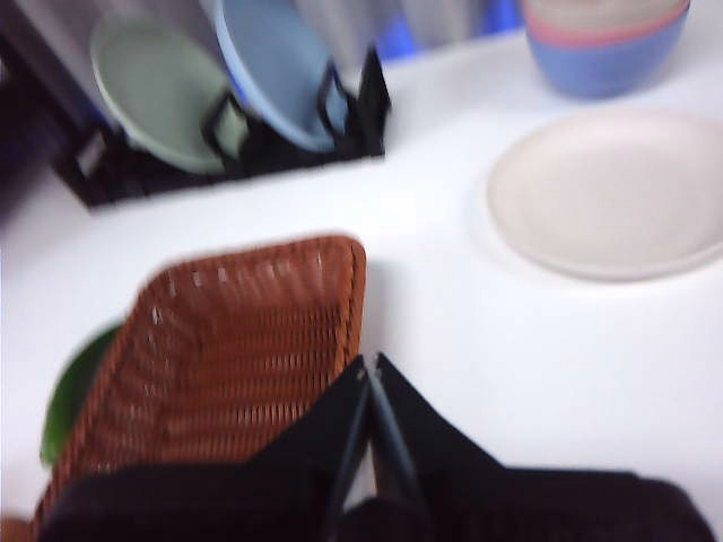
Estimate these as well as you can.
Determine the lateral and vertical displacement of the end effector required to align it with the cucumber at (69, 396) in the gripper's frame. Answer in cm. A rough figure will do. 22 cm left, 15 cm down
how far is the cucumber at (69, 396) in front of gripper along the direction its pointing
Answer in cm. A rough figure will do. 20 cm
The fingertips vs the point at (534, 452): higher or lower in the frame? higher
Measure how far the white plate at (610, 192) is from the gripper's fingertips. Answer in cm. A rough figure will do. 38 cm
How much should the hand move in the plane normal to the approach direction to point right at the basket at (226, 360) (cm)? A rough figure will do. 12 cm left, 15 cm down
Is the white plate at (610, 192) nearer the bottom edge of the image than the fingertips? no
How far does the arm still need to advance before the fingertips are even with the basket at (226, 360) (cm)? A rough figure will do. 25 cm
